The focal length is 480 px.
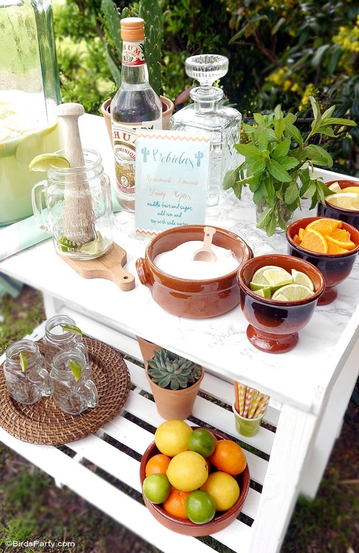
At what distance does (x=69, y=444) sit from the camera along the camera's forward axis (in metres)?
1.10

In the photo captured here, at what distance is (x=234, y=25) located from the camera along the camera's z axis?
65.2 inches

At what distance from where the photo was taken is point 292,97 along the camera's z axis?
1.90 m

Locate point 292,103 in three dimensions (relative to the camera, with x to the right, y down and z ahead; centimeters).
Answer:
(45, -69, 191)

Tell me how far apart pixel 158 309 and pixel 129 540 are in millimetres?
813

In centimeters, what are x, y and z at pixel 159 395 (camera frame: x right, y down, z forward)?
(-5, 28, 111)

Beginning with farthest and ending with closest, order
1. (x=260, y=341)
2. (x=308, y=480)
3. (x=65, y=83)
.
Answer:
(x=65, y=83) > (x=308, y=480) > (x=260, y=341)

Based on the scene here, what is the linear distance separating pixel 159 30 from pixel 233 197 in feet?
1.36

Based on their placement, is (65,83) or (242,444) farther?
(65,83)

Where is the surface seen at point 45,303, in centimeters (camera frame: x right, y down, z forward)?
(-46, 9, 164)

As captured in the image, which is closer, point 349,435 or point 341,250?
point 341,250

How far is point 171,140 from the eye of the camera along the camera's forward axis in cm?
82

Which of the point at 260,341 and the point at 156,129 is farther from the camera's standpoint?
the point at 156,129

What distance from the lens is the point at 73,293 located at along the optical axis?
0.80 m

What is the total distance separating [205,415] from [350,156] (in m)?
1.15

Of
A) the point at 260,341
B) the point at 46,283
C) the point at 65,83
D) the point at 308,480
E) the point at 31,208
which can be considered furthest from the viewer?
the point at 65,83

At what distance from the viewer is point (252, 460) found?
111cm

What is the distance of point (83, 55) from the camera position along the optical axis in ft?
7.27

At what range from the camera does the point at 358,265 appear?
35.7 inches

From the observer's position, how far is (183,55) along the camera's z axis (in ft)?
5.71

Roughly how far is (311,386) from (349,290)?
27 cm

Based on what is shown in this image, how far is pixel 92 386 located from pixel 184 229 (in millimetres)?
531

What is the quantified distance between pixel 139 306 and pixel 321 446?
79 cm
